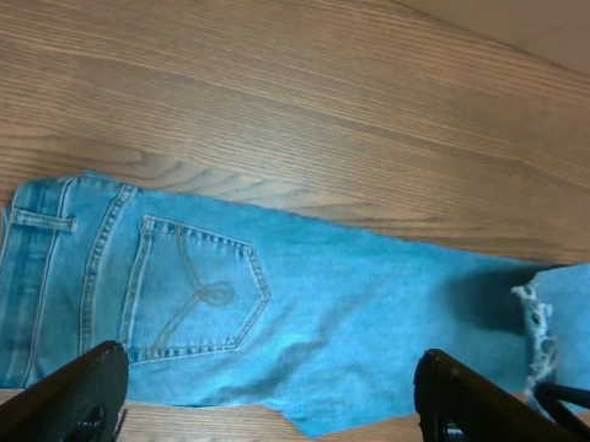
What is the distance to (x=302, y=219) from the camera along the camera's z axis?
0.458m

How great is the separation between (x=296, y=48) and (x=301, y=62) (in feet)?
0.053

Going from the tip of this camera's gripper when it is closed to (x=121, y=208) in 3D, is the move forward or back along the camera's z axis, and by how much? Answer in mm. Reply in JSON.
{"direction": "forward", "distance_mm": 295}

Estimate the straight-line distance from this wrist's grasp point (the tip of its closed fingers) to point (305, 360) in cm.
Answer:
37.8

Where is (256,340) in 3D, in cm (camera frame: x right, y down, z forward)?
(-4.3, 13.1, 43.5)

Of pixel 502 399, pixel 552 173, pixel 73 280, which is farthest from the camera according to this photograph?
pixel 552 173

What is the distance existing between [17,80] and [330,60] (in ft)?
1.081

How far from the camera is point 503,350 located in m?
0.553

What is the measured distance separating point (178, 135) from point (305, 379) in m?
0.301

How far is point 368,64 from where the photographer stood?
0.493 meters

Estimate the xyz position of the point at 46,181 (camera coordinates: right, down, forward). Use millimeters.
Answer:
(-237, -38, 366)

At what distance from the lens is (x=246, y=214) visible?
434mm

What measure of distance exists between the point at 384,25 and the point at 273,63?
158 mm

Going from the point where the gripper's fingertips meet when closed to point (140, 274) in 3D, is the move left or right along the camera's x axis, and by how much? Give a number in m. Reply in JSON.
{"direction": "left", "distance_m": 0.150}

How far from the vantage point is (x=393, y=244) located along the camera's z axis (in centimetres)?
49.7

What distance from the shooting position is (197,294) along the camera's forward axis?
415 millimetres

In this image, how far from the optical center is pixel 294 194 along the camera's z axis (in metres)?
0.456

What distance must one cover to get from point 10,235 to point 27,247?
19 millimetres

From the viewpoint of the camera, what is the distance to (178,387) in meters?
0.405

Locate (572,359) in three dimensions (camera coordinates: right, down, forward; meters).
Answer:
(0.347, 0.174, 0.514)

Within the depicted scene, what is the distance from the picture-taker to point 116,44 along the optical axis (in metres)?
0.395

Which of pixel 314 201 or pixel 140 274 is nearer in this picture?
pixel 140 274

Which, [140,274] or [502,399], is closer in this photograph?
[502,399]

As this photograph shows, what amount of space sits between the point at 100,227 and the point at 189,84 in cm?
17.6

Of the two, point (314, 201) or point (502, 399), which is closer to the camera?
point (502, 399)

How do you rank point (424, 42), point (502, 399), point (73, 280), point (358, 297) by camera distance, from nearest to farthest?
point (502, 399) < point (73, 280) < point (358, 297) < point (424, 42)

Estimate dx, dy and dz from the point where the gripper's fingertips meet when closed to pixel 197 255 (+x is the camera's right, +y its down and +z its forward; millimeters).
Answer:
(-97, 3, 321)
